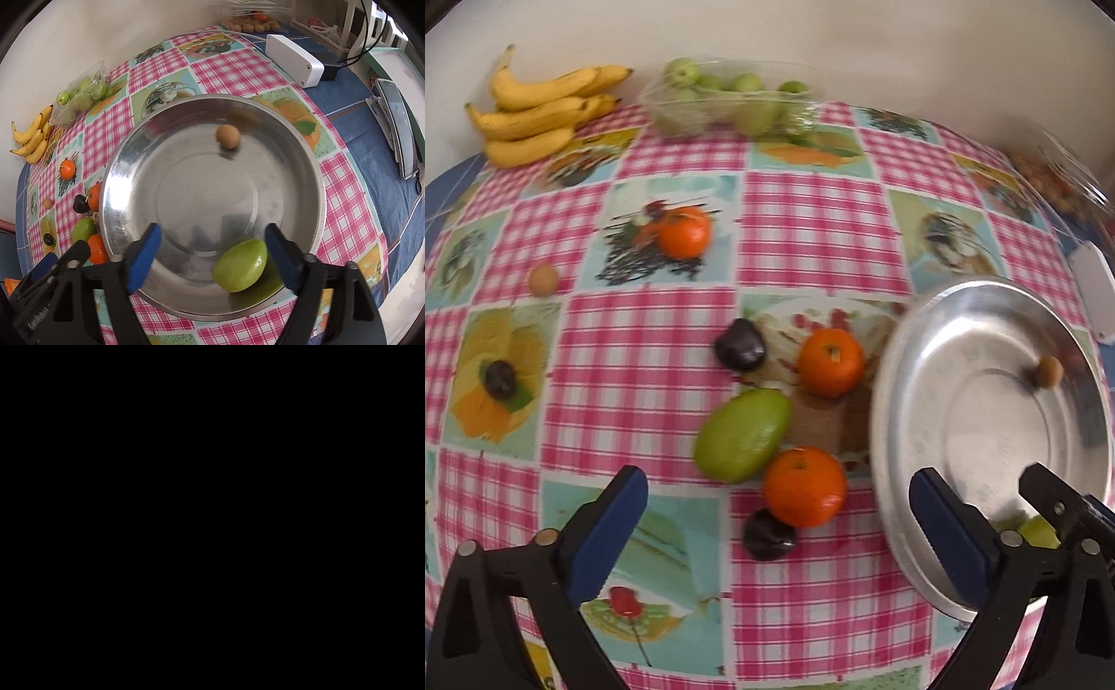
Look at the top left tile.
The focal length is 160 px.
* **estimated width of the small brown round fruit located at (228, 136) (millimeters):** 27
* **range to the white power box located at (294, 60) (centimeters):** 16.7
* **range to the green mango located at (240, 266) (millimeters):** 114
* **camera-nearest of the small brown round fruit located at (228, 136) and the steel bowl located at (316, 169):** steel bowl
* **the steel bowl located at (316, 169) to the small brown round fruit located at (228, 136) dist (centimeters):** 9.4
